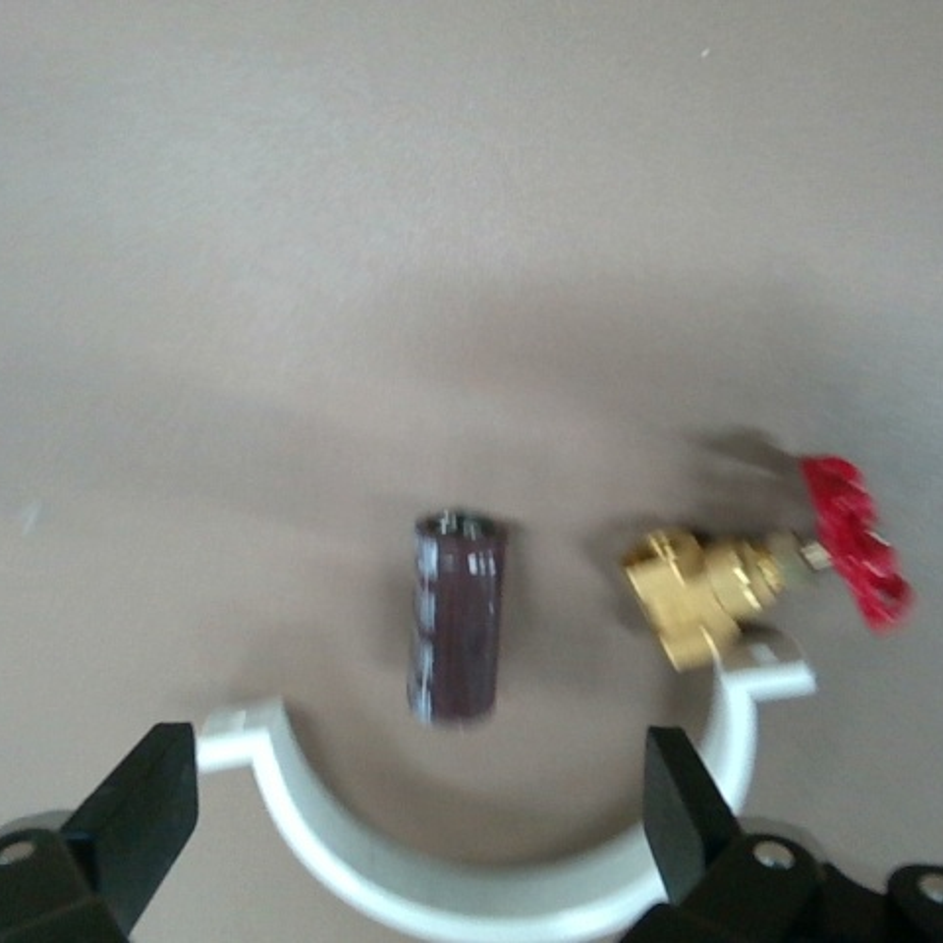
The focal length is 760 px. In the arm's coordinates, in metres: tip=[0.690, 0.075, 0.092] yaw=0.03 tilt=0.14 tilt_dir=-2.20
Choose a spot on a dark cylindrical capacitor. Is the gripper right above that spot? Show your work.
Dark cylindrical capacitor: at (456, 615)
Where the gripper would land: (453, 640)
Offset right in the picture ≈ 0.001 m
Offset up in the picture ≈ 0.008 m
Picture right, in the arm's axes = (cos(yaw), sin(yaw)) = (cos(0.03), sin(0.03)) = (1.000, 0.030)
Picture up, in the arm's axes = (-sin(yaw), cos(yaw)) = (-0.030, 1.000)
Move = offset right × picture right + offset up × picture up = 0.001 × (1.000, 0.030) + 0.008 × (-0.030, 1.000) = (0.001, 0.008) m
Goal = tip + move = (0.690, 0.075) + (0.001, 0.008) = (0.691, 0.083) m
Distance to move = √(0.001² + 0.008²) = 0.008 m
Lined up (within 0.02 m)? 0.008 < 0.02, so yes
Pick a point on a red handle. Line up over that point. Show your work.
Red handle: at (853, 539)
Where the gripper would land: (453, 640)
Offset right in the picture ≈ 0.108 m
Offset up in the picture ≈ 0.037 m
Picture right, in the arm's axes = (cos(yaw), sin(yaw)) = (cos(0.03), sin(0.03)) = (1.000, 0.030)
Picture up, in the arm's axes = (-sin(yaw), cos(yaw)) = (-0.030, 1.000)
Move = offset right × picture right + offset up × picture up = 0.108 × (1.000, 0.030) + 0.037 × (-0.030, 1.000) = (0.107, 0.040) m
Goal = tip + move = (0.690, 0.075) + (0.107, 0.040) = (0.797, 0.115) m
Distance to move = √(0.107² + 0.040²) = 0.114 m
Lined up before moving (within 0.02 m)? 0.114 ≥ 0.02, so no
